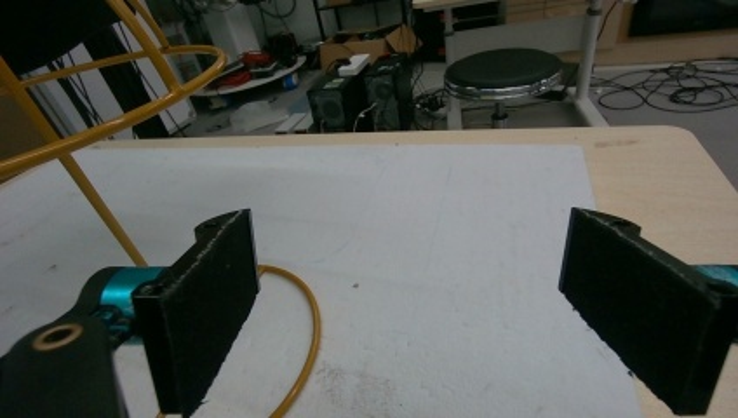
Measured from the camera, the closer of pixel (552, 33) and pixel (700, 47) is pixel (552, 33).
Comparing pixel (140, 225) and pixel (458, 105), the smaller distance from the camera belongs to pixel (140, 225).
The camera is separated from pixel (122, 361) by 26 cm.
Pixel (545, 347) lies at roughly 22 cm from the camera.
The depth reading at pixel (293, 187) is 41 cm.
